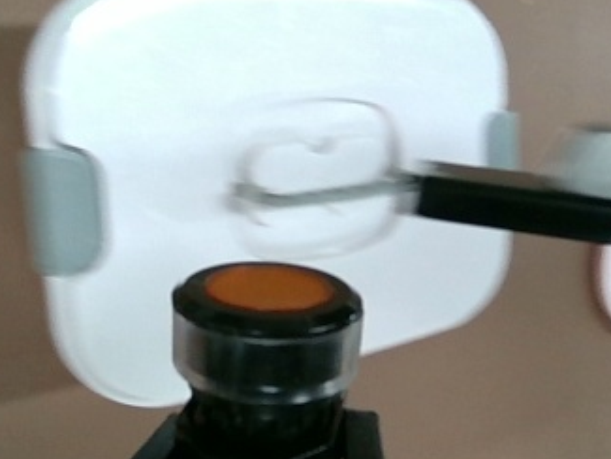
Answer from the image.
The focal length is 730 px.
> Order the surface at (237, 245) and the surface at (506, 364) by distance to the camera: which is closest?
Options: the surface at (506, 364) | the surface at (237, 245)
the surface at (237, 245)
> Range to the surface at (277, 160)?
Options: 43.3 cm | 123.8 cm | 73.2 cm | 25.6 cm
43.3 cm
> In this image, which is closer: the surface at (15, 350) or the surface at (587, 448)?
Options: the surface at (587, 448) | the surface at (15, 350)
the surface at (15, 350)
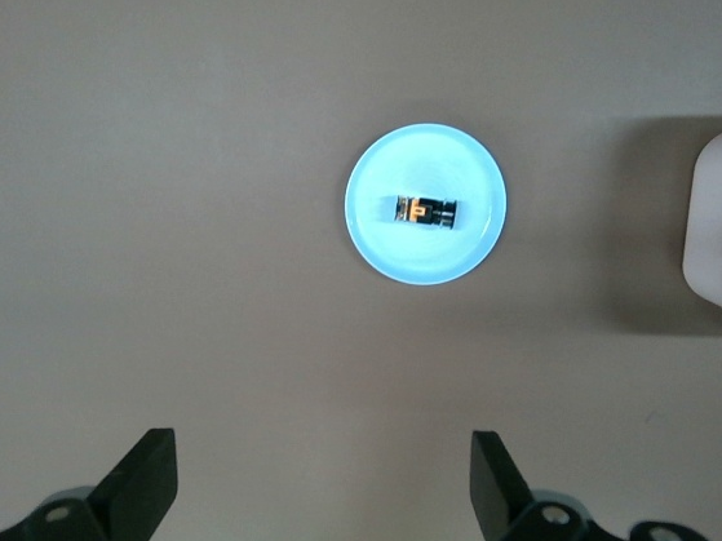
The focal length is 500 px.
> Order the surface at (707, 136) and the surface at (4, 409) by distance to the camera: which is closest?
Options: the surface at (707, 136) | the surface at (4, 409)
the surface at (707, 136)
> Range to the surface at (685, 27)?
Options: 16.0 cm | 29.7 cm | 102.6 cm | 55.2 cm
55.2 cm
